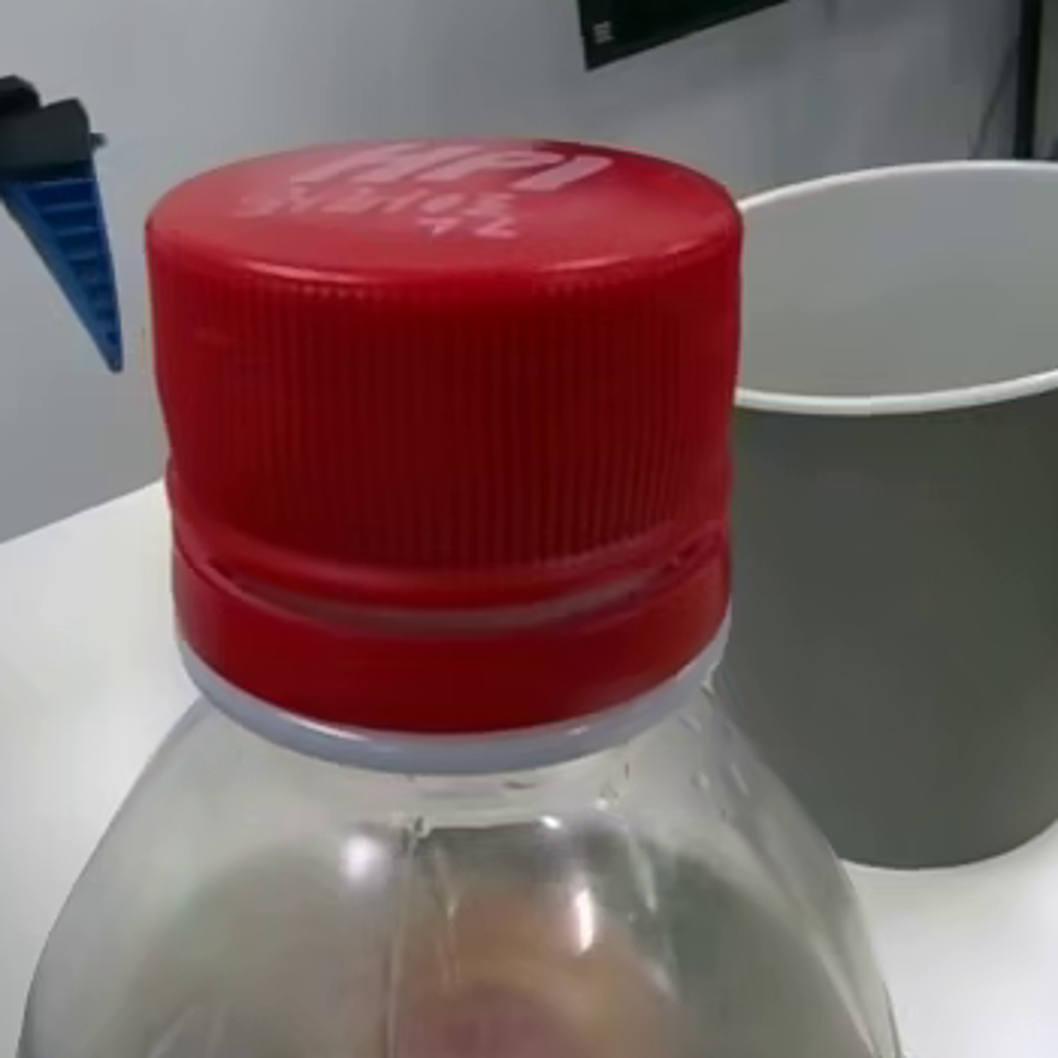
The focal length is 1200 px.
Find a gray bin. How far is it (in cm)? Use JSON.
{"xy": [950, 451], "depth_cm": 34.8}
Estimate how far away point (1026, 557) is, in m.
0.378
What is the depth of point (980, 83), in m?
2.141
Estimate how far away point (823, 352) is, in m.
0.533
